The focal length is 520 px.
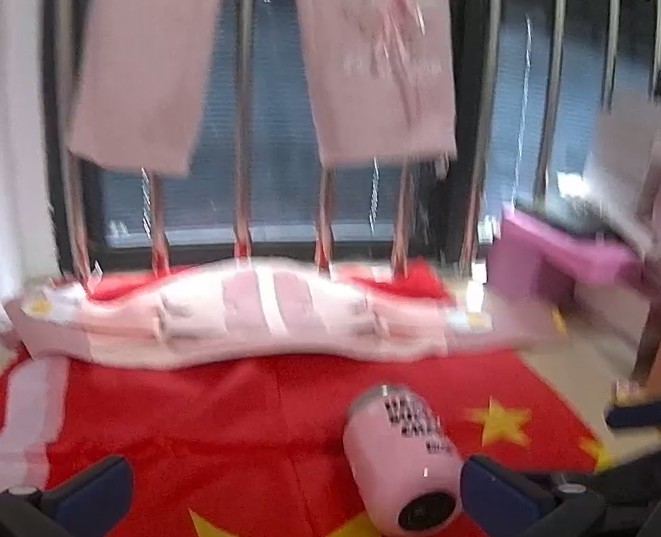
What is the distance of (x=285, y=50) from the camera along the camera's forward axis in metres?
0.731

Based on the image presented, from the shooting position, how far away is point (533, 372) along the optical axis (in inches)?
23.85

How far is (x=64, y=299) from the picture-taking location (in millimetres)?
653

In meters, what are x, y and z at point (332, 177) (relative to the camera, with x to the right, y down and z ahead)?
(0.003, -0.145, 0.809)

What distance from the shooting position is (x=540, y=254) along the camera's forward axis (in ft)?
2.515

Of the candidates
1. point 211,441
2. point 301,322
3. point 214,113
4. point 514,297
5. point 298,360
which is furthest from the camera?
point 514,297

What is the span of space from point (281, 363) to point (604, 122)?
0.706 meters

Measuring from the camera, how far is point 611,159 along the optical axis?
2.592 feet

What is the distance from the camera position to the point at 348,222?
0.893 meters

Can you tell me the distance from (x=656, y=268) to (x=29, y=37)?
3.314 ft

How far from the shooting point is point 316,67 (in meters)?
0.664

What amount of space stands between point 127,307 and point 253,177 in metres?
0.291

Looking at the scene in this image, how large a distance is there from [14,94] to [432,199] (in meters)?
0.769

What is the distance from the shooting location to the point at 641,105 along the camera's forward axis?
751 mm

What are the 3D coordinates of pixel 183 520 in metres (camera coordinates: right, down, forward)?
(-0.118, 0.201, 0.365)

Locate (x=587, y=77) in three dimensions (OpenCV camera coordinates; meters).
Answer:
(0.492, -0.378, 0.851)

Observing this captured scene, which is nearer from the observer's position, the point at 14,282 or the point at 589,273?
the point at 589,273

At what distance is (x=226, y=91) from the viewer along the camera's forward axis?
73.4 cm

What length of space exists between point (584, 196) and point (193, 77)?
65.8cm

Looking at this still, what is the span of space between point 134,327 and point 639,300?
2.239 feet

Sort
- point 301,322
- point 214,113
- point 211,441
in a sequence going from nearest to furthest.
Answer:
point 211,441 → point 301,322 → point 214,113

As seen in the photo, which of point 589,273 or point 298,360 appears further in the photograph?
point 589,273
